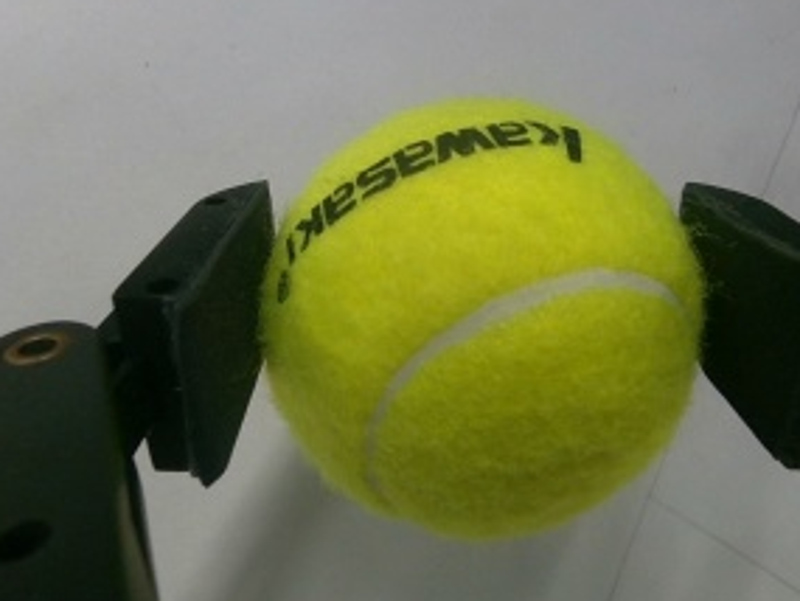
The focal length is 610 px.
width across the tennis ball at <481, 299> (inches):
2.7
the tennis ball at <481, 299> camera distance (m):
0.077
